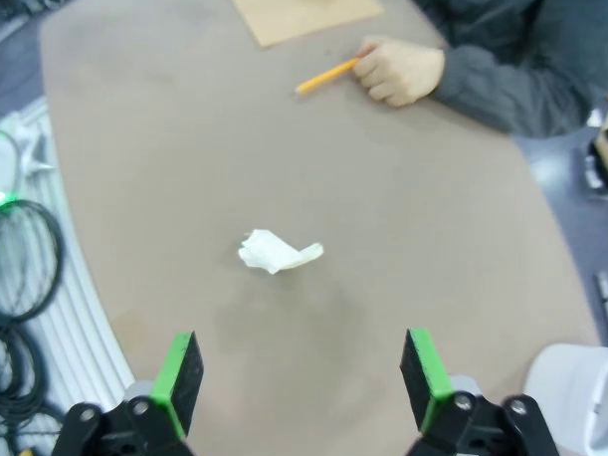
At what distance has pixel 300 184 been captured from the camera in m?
0.424

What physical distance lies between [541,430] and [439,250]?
1.200 ft

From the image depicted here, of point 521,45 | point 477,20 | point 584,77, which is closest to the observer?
point 584,77

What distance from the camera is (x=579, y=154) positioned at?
144.6 centimetres

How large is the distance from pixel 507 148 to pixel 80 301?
0.711 metres

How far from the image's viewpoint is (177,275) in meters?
0.398

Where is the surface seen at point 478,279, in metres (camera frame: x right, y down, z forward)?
(0.217, 0.063, 0.412)

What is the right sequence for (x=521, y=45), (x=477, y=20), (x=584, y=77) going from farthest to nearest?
(x=477, y=20) → (x=521, y=45) → (x=584, y=77)

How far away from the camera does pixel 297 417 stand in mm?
375

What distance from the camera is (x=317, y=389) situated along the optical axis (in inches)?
15.03

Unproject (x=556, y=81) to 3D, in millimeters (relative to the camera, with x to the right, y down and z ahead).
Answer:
(363, -215, 399)

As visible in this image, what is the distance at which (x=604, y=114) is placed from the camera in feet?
4.977

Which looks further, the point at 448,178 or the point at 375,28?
the point at 375,28

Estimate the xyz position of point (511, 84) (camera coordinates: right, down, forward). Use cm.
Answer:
(27.6, -19.4, 39.9)

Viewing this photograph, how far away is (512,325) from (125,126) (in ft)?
1.876

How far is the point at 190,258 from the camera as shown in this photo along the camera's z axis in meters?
0.402

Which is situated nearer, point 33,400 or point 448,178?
point 448,178

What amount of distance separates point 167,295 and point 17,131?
53.1cm

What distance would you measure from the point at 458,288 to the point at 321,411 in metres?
0.219

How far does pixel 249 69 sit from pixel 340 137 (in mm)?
158

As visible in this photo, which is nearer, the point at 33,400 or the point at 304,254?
the point at 304,254

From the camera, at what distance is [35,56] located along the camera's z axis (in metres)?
1.402

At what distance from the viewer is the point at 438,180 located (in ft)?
1.424
